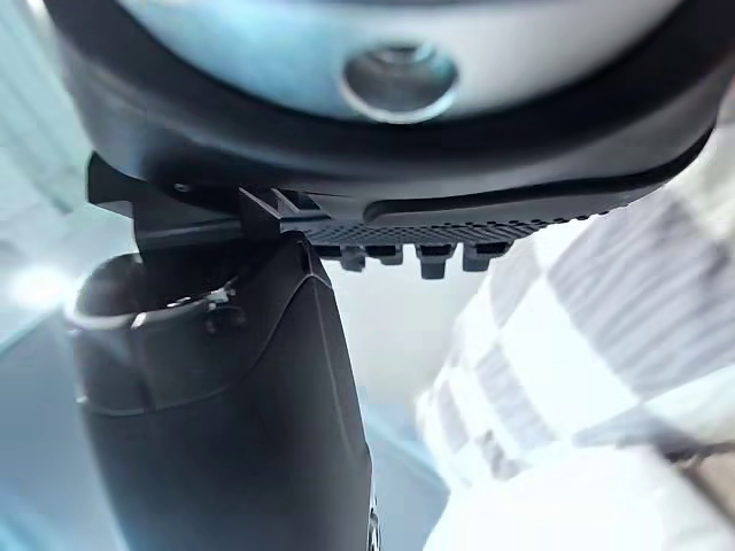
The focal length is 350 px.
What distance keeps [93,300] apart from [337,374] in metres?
0.047

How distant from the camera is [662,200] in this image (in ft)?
0.779

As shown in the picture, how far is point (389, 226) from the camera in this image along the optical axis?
0.263ft

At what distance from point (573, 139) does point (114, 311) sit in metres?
0.075

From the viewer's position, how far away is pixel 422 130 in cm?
5.1

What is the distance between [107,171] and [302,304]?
0.043 m

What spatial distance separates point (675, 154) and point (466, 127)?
0.042 m

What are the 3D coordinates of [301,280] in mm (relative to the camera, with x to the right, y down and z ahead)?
(-14, 0, 68)

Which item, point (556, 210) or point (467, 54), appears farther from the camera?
point (556, 210)

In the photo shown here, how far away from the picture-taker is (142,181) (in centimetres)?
6.1

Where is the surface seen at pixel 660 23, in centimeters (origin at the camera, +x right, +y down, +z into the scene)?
(3.7, -3.3, 4.3)

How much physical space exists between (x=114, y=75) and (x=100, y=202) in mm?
28

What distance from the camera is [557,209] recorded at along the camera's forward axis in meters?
0.072

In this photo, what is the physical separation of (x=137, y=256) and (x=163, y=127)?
2.6 cm

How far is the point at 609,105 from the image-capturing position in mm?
51

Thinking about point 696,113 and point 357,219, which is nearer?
point 696,113

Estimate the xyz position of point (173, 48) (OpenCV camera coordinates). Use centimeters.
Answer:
(-2.6, -3.0, 4.5)

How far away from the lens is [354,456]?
0.083 m

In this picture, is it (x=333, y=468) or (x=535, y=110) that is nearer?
(x=535, y=110)

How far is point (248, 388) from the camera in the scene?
0.180ft

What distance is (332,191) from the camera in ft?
0.200
